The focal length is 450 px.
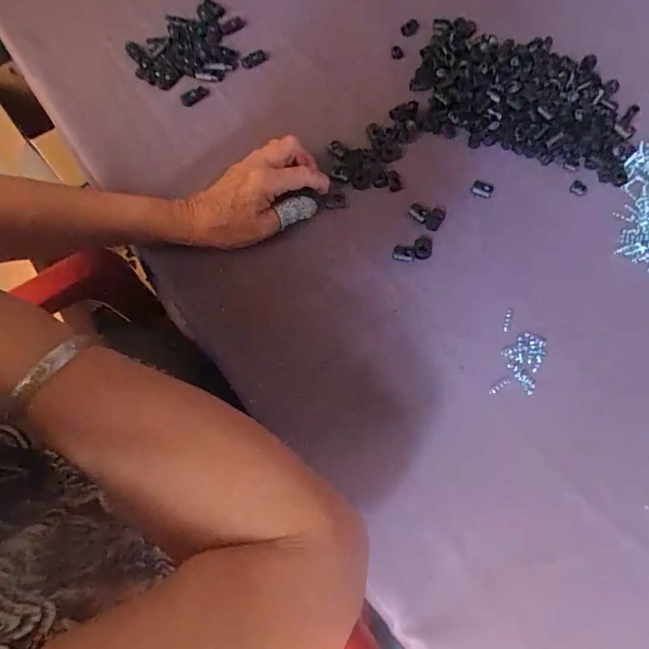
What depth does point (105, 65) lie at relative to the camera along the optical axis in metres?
0.501

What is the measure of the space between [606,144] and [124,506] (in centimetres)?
55.0

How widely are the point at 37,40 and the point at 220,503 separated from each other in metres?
0.608

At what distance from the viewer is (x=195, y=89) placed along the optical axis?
0.503 metres

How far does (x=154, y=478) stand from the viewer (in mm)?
210

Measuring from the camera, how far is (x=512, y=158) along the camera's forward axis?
485 millimetres

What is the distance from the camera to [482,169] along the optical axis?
0.478 metres

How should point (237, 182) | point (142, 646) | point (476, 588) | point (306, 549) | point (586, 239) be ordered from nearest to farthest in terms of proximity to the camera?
point (142, 646), point (306, 549), point (476, 588), point (237, 182), point (586, 239)

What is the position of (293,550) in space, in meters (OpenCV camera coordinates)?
(-0.014, 0.102, 0.205)

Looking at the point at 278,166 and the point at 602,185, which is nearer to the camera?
the point at 278,166

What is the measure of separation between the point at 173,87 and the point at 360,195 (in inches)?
9.65

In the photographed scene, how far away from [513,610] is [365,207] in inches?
14.28

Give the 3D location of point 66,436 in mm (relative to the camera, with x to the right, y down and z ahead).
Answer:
(-120, 52, 210)

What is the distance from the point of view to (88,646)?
152 millimetres

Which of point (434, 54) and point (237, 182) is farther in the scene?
point (434, 54)

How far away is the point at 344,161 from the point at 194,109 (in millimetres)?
182

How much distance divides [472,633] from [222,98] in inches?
21.87

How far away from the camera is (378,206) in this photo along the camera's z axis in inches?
17.89

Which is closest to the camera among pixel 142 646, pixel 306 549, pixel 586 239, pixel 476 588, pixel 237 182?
pixel 142 646

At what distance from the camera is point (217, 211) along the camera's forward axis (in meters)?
0.394

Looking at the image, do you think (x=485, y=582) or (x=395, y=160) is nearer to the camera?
(x=485, y=582)

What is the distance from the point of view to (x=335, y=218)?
0.451 meters

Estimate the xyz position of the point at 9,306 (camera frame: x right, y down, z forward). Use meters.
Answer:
(-0.148, -0.008, 0.213)
